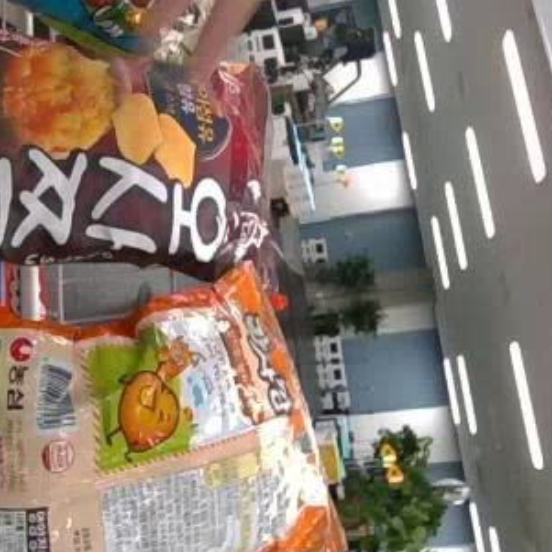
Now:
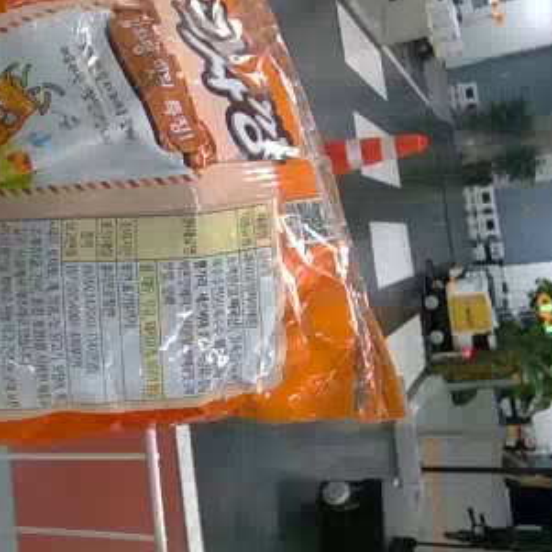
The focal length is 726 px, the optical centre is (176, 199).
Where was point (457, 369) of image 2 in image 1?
hidden
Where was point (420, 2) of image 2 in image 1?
[279, 166]
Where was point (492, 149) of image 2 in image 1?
[339, 302]
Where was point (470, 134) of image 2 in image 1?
[319, 287]
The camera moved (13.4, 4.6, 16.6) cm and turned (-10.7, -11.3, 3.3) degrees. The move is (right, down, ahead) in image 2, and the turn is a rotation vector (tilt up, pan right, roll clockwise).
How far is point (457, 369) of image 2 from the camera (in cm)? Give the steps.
Same point in image 1: hidden, so can't triangulate
Depth by eye ≈ 567.9 cm
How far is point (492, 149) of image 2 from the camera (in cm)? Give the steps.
Same point in image 1: (339, 302)
Lens distortion: small
With the camera's turn undone = (339, 302) rotated by (10.7, 11.3, -3.3) degrees = (499, 153)
Disparity in x = 499 - 492 = 7 px, too small to triangulate
Depth by eye ≈ 689.5 cm
